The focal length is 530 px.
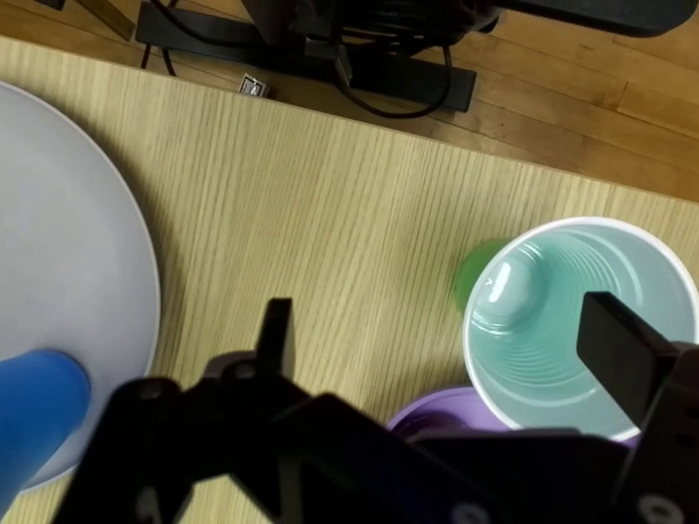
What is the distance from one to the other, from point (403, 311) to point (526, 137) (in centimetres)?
87.6

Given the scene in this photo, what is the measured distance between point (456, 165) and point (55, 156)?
245 mm

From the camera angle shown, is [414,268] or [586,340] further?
[414,268]

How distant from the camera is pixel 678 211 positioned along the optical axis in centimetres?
32.6

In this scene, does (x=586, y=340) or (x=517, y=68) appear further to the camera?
(x=517, y=68)

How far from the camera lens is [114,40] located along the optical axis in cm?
111.7

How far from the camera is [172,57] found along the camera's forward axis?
109.7cm

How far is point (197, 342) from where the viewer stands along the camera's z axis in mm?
337

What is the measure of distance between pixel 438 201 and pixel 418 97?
77.2cm

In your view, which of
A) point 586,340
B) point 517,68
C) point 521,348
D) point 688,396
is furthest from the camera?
point 517,68

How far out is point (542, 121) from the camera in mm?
1092

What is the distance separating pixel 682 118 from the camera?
1.087 meters

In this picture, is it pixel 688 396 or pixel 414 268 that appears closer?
pixel 688 396

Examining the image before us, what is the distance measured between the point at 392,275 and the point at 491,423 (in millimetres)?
113

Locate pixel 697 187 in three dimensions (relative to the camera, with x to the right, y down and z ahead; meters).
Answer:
(0.707, -0.152, 1.106)

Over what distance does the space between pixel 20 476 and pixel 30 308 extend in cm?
11.5

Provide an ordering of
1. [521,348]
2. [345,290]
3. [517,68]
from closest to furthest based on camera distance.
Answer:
1. [521,348]
2. [345,290]
3. [517,68]

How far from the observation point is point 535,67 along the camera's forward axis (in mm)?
1077

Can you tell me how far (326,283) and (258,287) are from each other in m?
0.043

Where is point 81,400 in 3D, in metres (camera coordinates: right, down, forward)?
(-0.165, 0.085, 0.325)

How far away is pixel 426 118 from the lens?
108.7 centimetres

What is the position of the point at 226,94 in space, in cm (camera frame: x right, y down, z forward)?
(-7.5, -10.2, 32.3)

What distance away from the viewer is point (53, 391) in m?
0.301
